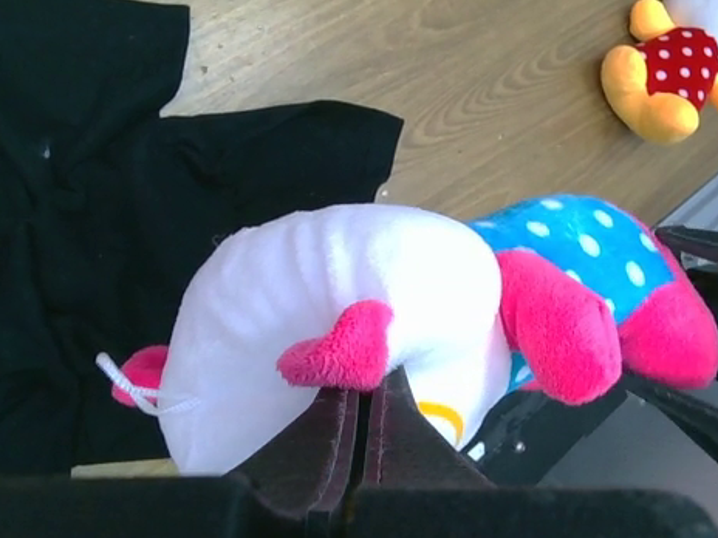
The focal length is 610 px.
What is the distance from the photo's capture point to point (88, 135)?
32.6cm

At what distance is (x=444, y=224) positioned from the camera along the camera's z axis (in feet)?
0.53

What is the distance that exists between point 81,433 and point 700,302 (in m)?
0.30

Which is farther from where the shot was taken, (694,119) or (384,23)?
(694,119)

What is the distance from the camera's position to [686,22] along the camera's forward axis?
52.1cm

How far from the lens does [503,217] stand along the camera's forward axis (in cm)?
21.6

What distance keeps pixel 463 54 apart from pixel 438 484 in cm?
46.2

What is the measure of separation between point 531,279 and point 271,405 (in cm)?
8.6

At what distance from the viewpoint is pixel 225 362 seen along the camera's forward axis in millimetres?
143

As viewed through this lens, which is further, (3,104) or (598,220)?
(3,104)

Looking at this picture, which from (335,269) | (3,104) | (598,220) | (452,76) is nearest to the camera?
(335,269)

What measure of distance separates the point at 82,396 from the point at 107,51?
0.598 feet

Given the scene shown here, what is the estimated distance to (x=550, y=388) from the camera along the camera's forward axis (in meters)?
0.16

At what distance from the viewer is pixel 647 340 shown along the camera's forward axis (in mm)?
198

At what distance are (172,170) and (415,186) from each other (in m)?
0.18

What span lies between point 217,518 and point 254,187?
349mm

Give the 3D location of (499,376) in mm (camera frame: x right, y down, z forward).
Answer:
(40, 31, 170)

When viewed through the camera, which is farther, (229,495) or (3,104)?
(3,104)

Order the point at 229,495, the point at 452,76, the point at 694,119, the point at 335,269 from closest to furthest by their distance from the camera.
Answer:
the point at 229,495 < the point at 335,269 < the point at 452,76 < the point at 694,119

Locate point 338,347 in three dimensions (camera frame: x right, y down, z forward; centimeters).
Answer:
(-0.4, 1.5, 11.4)

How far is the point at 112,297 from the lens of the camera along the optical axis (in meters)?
0.32

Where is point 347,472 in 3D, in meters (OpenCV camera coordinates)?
(-0.001, 0.027, 0.079)

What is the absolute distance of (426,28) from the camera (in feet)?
1.43
